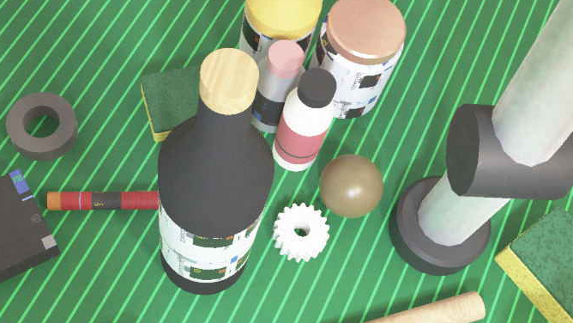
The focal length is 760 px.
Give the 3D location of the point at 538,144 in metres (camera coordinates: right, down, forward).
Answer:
(0.162, -0.011, 0.492)

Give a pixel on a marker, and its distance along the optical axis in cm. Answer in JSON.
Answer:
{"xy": [101, 200], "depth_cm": 64.9}

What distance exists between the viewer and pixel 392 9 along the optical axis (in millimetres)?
658

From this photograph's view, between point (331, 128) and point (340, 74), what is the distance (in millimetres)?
79

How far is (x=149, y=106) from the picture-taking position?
0.683m

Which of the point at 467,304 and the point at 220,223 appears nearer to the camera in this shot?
the point at 220,223

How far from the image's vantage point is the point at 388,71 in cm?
66.7

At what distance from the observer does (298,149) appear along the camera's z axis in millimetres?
662

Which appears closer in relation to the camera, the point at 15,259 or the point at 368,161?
the point at 15,259

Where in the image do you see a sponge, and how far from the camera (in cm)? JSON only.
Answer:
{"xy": [568, 277], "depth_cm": 65.4}

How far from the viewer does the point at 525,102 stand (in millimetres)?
474

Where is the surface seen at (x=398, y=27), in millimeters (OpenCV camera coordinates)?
(95, -114, 651)

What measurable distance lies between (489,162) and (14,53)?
0.453 meters

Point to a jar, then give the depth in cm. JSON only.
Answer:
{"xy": [359, 50], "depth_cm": 63.6}

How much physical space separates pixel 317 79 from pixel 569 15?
0.226 meters

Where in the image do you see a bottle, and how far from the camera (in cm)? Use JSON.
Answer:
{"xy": [305, 120], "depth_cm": 62.0}

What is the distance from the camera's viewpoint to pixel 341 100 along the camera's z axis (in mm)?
697

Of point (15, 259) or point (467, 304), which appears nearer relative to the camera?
point (15, 259)

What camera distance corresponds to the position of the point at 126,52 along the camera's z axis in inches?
28.75

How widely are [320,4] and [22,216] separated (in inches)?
12.11

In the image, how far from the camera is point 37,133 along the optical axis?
26.88 inches
